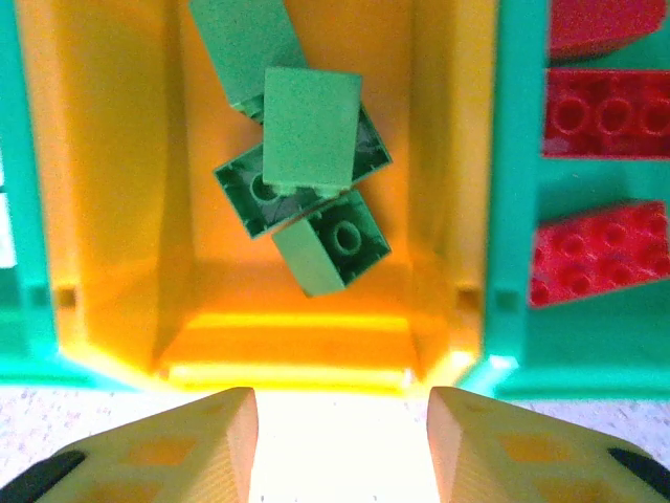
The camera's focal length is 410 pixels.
[request] From the camera, how far is the yellow-orange bin at pixel (105, 210) in millimeters? Just the number.
[reply] 126
[request] Pixel (28, 427) vs pixel (104, 471), which is nearer the lens?
[reply] pixel (104, 471)
[request] Range to pixel (627, 368) in millimeters? Just the number.
[reply] 149
[request] So how far away from us is pixel (426, 40) in this picture in millimeters? Just the number.
[reply] 137
